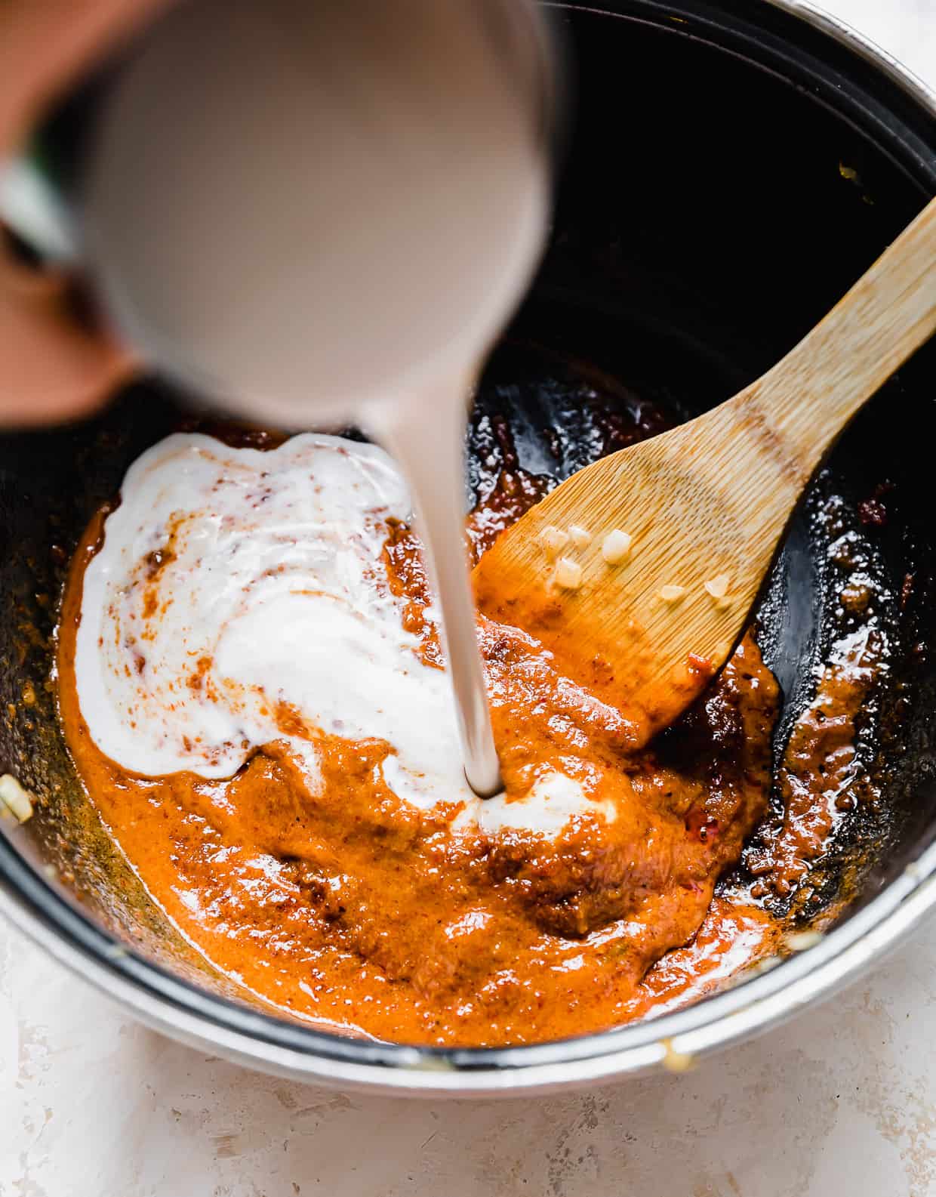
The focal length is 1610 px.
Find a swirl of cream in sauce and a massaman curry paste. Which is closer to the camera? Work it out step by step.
Swirl of cream in sauce: at (272, 625), depth ≈ 37.0 cm
Massaman curry paste: at (447, 881), depth ≈ 33.6 cm
Depths: 33.6 < 37.0
Closer: massaman curry paste
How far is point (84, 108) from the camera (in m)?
0.23
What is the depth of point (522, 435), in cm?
40.3
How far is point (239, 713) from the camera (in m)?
0.36
